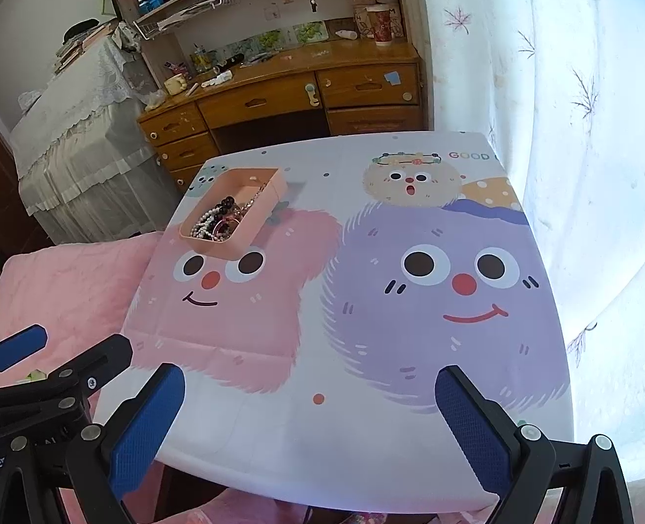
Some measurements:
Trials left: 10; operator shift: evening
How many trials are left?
There are 10 trials left.
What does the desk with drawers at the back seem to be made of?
It seems to be made of brown wood.
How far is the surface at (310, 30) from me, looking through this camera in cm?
118.6 cm
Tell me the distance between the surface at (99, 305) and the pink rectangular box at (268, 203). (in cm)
60.9 cm
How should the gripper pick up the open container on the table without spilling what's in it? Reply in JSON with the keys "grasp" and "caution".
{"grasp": "close the jaws gently on two opposite side walls", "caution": "keep it level and move slowly, as the top is open"}
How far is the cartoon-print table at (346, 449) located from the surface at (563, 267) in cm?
35.0 cm
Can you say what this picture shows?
Two black and blue grippers reach towards a table with a cartoon-face cover, where an open pink box of jewellery sits, with a wooden desk and a white patterned curtain beyond.
